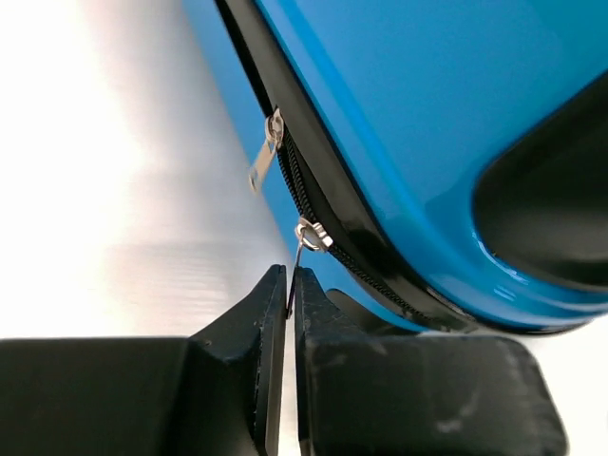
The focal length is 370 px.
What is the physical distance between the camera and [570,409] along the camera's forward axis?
25.3 cm

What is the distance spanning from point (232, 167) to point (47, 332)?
0.494 feet

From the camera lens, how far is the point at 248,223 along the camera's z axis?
254 millimetres

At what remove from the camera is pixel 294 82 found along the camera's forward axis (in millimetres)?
131

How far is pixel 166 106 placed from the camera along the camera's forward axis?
0.278m

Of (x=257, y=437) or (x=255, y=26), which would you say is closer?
(x=257, y=437)

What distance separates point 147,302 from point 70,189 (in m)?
0.091

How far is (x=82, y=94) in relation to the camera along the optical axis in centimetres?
26.5

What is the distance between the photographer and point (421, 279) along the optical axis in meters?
0.123

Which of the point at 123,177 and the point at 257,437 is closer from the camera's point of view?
the point at 257,437

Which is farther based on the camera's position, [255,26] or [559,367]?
[559,367]

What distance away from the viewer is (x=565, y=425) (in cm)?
24.8

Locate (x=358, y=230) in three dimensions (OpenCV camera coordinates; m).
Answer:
(0.018, -0.001, 0.129)

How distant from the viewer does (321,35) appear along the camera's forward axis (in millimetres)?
126

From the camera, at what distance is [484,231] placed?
0.110m

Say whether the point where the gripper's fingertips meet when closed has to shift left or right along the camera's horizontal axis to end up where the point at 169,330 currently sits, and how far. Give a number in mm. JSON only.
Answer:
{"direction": "left", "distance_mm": 74}

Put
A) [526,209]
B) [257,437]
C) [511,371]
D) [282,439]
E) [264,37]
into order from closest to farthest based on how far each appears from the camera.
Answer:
[511,371] → [257,437] → [526,209] → [264,37] → [282,439]

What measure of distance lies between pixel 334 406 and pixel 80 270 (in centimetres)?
23.0

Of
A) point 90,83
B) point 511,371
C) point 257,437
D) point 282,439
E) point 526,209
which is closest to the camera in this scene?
point 511,371

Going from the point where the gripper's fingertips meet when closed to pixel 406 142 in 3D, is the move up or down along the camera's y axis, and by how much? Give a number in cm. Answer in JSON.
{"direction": "up", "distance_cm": 4.4}

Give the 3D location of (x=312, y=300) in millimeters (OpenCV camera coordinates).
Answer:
(2, 19, 104)

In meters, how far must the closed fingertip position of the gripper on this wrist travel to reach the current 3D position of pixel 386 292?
0.038

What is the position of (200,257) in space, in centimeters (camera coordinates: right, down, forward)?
(-6.7, 1.6, 23.7)

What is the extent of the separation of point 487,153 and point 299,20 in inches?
3.08

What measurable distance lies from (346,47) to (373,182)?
0.046 m

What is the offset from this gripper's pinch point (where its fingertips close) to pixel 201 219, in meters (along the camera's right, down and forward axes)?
(-0.064, -0.025, 0.098)

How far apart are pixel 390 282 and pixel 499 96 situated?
0.218 ft
